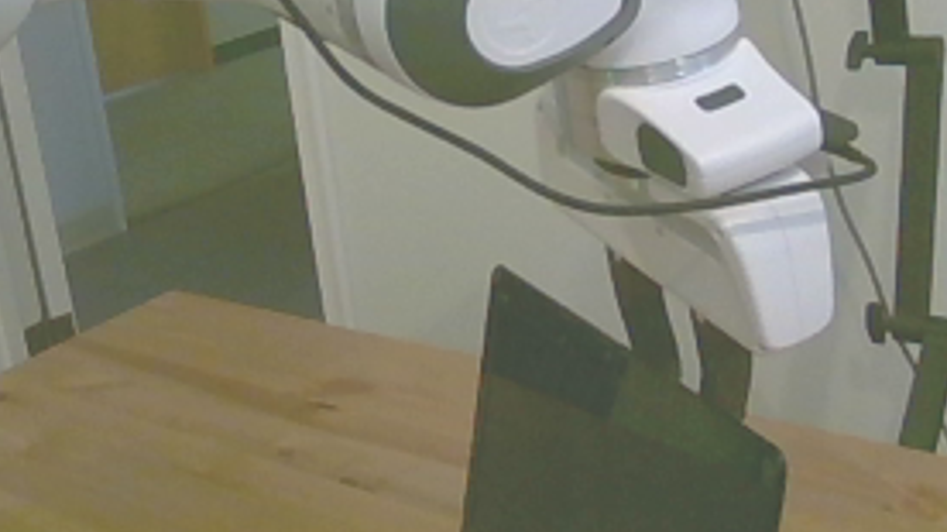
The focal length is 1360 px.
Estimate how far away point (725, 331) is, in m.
0.625
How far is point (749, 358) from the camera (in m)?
0.645
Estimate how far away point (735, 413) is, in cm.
66.2
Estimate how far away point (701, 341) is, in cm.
64.3
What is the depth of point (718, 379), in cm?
64.3
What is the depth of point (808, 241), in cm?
56.1
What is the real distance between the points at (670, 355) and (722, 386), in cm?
7.4
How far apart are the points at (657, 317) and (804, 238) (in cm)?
15.9
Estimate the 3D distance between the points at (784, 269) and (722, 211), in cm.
3.6
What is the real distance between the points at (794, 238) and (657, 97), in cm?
8.1
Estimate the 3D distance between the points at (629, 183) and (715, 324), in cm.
7.6
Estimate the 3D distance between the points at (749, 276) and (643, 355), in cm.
16.5
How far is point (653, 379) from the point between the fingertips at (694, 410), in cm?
2.8
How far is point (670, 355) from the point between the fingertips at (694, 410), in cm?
3.2
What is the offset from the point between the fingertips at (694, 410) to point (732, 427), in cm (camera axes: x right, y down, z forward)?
1.0, 0.1, -3.6
